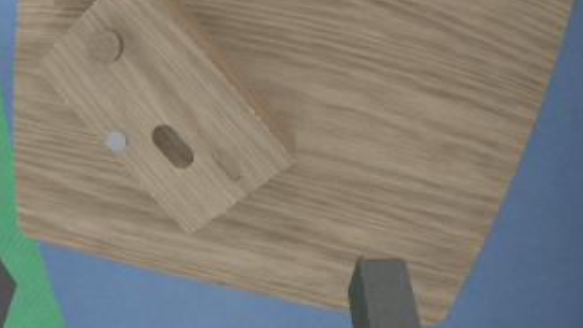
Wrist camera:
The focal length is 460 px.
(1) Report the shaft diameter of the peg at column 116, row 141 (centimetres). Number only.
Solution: 1.6
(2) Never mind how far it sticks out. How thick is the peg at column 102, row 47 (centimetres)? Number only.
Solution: 2.7
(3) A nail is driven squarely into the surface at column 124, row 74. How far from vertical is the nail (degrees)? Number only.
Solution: 0
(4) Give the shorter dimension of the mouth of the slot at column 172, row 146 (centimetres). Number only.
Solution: 2.0
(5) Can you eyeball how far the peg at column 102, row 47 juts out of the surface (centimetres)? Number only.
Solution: 0.9
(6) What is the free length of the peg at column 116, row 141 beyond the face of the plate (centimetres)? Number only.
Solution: 0.7
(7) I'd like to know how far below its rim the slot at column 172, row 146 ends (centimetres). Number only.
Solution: 1.7
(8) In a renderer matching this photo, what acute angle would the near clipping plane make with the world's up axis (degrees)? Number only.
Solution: 69
